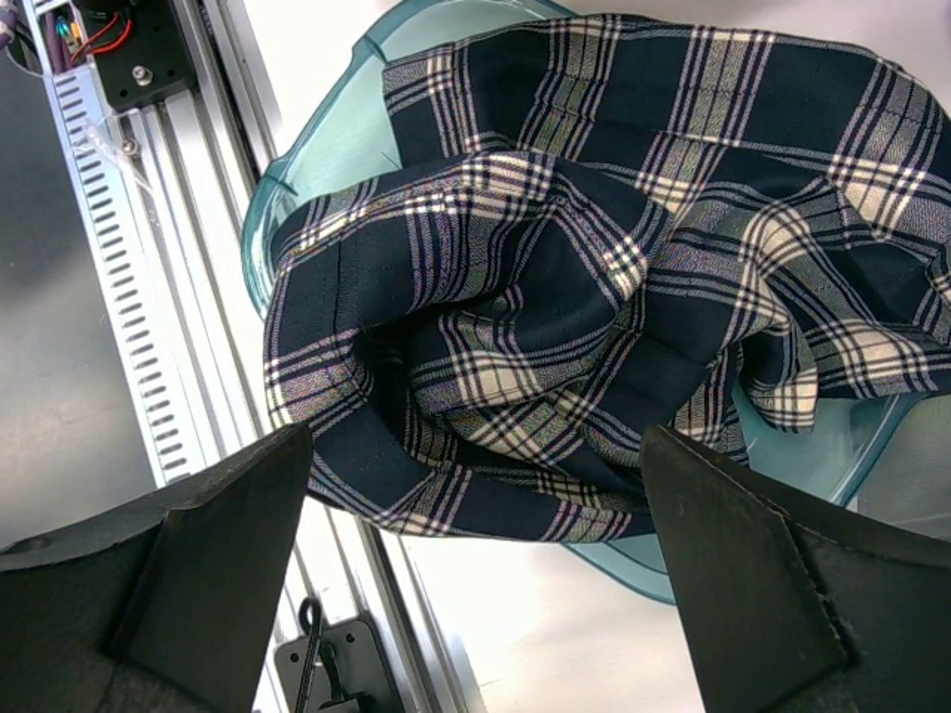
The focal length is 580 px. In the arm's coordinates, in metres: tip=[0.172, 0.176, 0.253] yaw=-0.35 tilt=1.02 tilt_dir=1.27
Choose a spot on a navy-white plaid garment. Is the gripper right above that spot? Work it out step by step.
Navy-white plaid garment: pixel (642, 214)
Going straight down, the gripper lands at: (502, 444)
Offset right in the image ≈ 0.063 m
Offset up in the image ≈ 0.094 m
Image right, in the arm's axes = (cos(yaw), sin(yaw)) = (cos(-0.35), sin(-0.35)) = (0.939, -0.343)
Image up, in the arm's axes = (-sin(yaw), cos(yaw)) = (0.343, 0.939)
Move = offset right · image right + offset up · image up = 0.063 · (0.939, -0.343) + 0.094 · (0.343, 0.939) = (0.091, 0.067) m
Goal = tip + move = (0.172, 0.176) + (0.091, 0.067) = (0.263, 0.243) m
Length of the move = √(0.091² + 0.067²) = 0.113 m
Lined up (within 0.02 m)? 0.113 ≥ 0.02, so no
